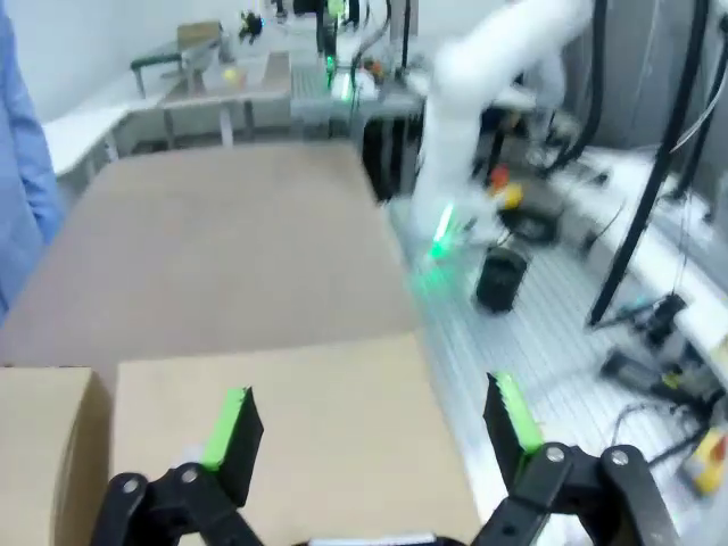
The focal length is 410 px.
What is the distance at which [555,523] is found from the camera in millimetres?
432

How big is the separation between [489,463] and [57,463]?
0.506 metres

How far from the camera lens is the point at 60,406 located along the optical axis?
26.2cm

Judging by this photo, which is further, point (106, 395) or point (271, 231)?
point (271, 231)

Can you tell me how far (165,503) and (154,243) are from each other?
0.572 meters

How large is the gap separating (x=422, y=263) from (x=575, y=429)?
439 mm

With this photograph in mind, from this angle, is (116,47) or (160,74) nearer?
(160,74)

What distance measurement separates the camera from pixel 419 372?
0.346 meters

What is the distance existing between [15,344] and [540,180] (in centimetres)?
129.4

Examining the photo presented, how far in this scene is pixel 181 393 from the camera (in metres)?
0.310

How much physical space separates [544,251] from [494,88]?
0.421 m

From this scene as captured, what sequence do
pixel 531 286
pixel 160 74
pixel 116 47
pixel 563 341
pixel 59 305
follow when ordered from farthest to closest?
pixel 116 47 > pixel 160 74 > pixel 531 286 > pixel 563 341 > pixel 59 305

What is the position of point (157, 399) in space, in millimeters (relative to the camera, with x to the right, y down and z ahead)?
(-169, 99, 300)

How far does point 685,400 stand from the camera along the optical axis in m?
0.542

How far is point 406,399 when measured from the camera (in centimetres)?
32.2

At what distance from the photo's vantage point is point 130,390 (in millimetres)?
303

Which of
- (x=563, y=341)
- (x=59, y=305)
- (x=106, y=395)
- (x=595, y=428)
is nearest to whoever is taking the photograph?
(x=106, y=395)

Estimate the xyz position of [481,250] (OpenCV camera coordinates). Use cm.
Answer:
(25.9, -6.2, 88.0)

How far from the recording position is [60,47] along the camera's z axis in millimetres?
1494

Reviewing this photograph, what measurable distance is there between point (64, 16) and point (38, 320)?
214.6 cm

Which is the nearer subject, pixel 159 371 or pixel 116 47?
pixel 159 371

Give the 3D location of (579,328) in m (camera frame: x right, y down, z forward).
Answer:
(0.423, 0.096, 0.730)

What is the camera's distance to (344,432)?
0.955ft
